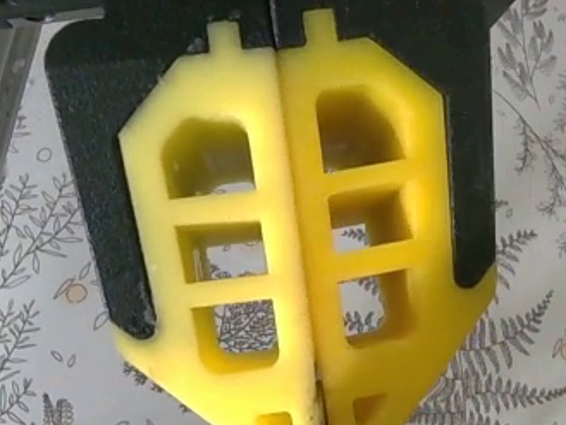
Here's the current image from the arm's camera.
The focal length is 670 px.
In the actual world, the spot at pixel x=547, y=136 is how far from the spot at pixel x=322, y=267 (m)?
roughly 0.285 meters
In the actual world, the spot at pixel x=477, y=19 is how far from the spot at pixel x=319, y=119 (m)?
roughly 0.023 meters
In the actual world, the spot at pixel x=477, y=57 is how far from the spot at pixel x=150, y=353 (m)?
roughly 0.055 meters
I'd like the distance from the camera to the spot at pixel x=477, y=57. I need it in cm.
roughly 8.2 centimeters
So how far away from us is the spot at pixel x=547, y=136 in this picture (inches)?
roughly 13.2 inches
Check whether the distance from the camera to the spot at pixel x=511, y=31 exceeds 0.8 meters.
no
